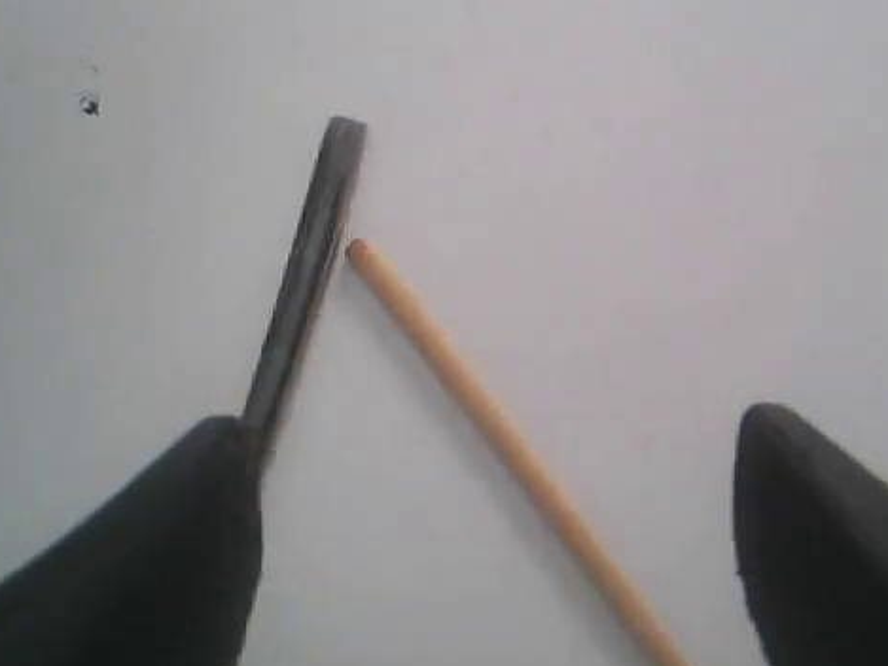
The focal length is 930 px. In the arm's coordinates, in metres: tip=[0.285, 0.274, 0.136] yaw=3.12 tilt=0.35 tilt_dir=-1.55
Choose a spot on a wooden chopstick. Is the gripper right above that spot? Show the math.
Wooden chopstick: pixel (527, 464)
Going straight down, the gripper lands at: (480, 402)
Offset right in the picture ≈ 0.013 m
Offset up in the picture ≈ -0.017 m
Picture right, in the arm's axes = (cos(yaw), sin(yaw)) = (cos(3.12), sin(3.12)) = (-1.000, 0.022)
Picture up, in the arm's axes = (-sin(yaw), cos(yaw)) = (-0.022, -1.000)
Move = offset right × picture right + offset up × picture up = 0.013 × (-1.000, 0.022) + (-0.017) × (-0.022, -1.000) = (-0.013, 0.017) m
Target = tip + move = (0.285, 0.274) + (-0.013, 0.017) = (0.272, 0.291) m
Length of the move = √((-0.013)² + 0.017²) = 0.021 m
Lined up (within 0.02 m)? 0.021 ≥ 0.02, so no
